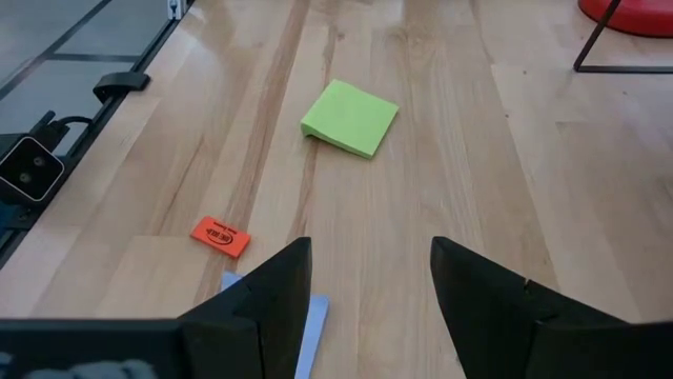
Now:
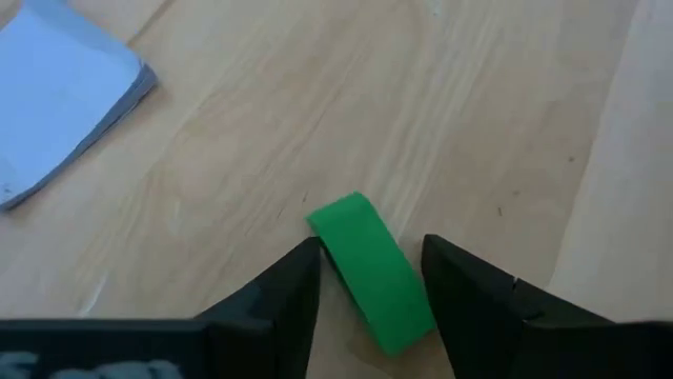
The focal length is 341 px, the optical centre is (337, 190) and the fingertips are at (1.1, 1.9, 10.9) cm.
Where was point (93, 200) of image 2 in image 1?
out of view
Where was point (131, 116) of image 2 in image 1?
[328, 324]
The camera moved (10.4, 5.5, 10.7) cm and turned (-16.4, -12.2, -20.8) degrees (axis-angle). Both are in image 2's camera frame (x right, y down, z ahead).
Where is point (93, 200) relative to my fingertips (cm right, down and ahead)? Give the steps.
Match in image 1: out of view, so can't triangulate
Depth ≈ 12.3 cm
Right of the camera = (x - centre x) * depth / focal length = (93 - 337) * 12.3 / 341 = -8.8 cm
Down from the camera = (y - centre y) * depth / focal length = (200 - 190) * 12.3 / 341 = 0.4 cm
Offset = (right, down, depth) - fingertips = (-8.8, 0.4, 12.3) - (1.1, 1.9, 10.9) = (-9.9, -1.5, 1.4) cm
Between the fingers? no
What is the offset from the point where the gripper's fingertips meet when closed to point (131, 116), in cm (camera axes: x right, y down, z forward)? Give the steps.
Match in image 1: (328, 324)
Lens distortion: small
Corrected for the turn = (328, 324) rotated by (16.4, 12.2, 20.8) degrees = (371, 224)
Shift in x = 371 - 131 = 240 px
Pixels from centre = 371 - 337 = 34 px
Depth = (focal length * move right - pixels from centre * move ahead) / shift = (341 * 10.4 - 34 * 10.7) / 240 = (3546.4 - 363.8) / 240 = 3182.6 / 240 = 13.3 cm
Right of the camera = (x - centre x) * depth / focal length = (131 - 337) * 13.3 / 341 = -8.0 cm
Down from the camera = (y - centre y) * depth / focal length = (116 - 190) * 13.3 / 341 = -2.9 cm
Offset = (right, down, depth) - fingertips = (-8.0, -2.9, 13.3) - (1.1, 1.9, 10.9) = (-9.1, -4.8, 2.4) cm
Between the fingers? no
